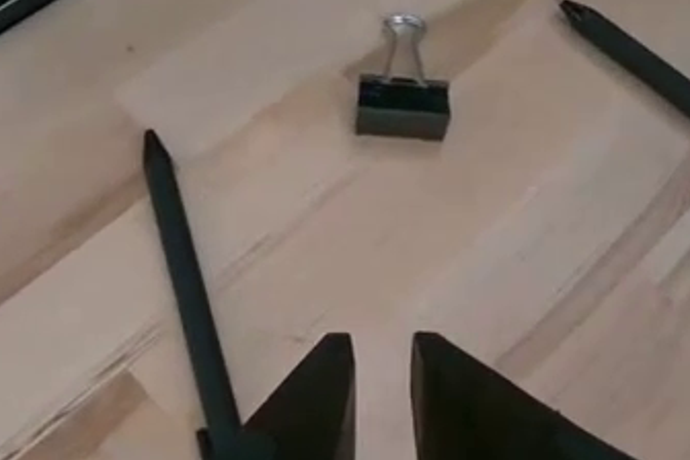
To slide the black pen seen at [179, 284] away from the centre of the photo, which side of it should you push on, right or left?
right
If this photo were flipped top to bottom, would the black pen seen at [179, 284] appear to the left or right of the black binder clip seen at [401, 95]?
left
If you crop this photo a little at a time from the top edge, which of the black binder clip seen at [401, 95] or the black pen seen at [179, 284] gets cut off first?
the black binder clip
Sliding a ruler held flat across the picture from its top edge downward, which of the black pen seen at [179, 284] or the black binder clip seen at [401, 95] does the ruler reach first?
the black binder clip
